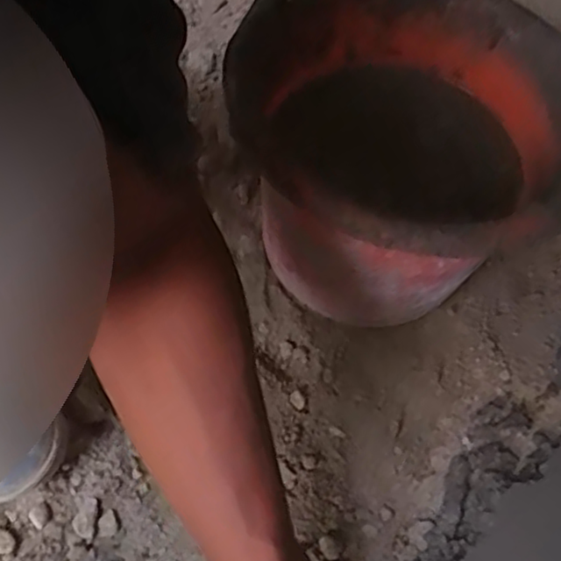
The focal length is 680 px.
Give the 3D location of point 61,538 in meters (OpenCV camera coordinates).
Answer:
(-0.152, 0.179, 0.468)

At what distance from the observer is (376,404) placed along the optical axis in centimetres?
57.1

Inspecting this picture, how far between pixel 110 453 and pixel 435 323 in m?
0.296

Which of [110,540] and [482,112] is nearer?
[110,540]

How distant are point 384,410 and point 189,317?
0.282 metres

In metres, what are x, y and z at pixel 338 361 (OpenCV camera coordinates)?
(0.050, 0.069, 0.583)

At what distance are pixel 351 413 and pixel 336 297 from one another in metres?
0.097

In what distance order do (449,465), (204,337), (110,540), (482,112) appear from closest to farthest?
(204,337) < (110,540) < (449,465) < (482,112)

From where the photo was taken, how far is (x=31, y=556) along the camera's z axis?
0.458 meters

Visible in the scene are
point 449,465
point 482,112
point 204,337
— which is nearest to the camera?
point 204,337

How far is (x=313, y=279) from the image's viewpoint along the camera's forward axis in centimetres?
55.4

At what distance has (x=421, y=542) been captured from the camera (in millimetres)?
489

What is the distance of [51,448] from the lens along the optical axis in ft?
1.484

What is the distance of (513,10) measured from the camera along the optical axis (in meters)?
0.572

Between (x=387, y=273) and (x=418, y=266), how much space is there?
0.023 m

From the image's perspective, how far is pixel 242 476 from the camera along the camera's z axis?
35.6 cm

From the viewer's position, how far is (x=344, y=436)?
0.547m

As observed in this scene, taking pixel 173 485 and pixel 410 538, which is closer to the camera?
pixel 173 485

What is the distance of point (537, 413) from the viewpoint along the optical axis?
1.851ft

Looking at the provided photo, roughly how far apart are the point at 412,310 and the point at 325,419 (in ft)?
0.376

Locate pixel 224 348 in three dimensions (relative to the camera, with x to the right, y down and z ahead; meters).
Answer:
(-0.028, 0.034, 0.345)

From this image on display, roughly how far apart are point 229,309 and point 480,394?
31.0 centimetres
